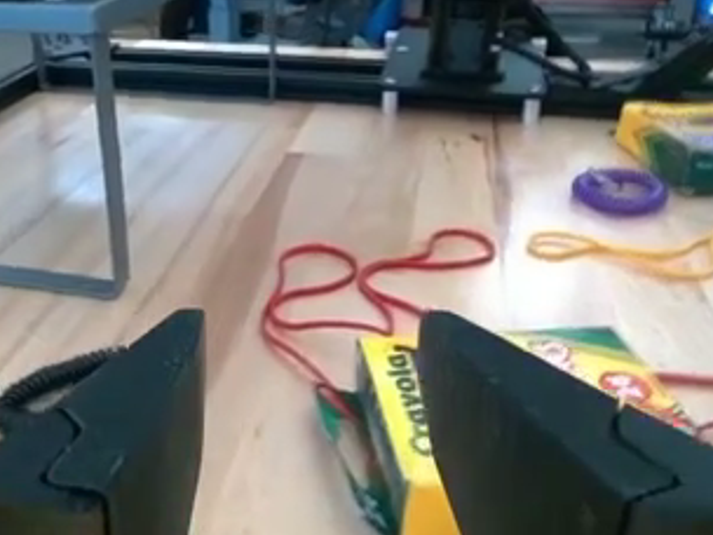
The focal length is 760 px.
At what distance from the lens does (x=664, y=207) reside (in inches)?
18.39

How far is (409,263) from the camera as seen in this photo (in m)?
0.39

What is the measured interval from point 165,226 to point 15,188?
116mm

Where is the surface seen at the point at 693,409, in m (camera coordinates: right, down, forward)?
(0.123, 0.052, 0.306)

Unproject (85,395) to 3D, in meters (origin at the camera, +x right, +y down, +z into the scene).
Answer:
(-0.028, 0.013, 0.076)

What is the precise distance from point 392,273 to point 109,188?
0.477 feet

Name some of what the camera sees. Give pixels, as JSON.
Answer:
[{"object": "red band", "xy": [371, 296]}]

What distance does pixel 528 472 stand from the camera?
78 millimetres

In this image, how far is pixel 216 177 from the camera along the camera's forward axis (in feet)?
1.58

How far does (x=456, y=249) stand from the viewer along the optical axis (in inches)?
16.10

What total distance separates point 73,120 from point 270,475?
15.85 inches

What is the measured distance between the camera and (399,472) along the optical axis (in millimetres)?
233

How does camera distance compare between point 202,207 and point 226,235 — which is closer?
point 226,235

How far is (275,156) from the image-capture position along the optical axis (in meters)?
0.51

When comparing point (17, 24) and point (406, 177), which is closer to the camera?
point (17, 24)

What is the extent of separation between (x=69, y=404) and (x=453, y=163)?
1.507 feet

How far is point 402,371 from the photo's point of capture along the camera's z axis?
0.27m

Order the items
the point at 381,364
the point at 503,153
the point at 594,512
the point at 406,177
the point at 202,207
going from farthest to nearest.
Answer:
the point at 503,153, the point at 406,177, the point at 202,207, the point at 381,364, the point at 594,512
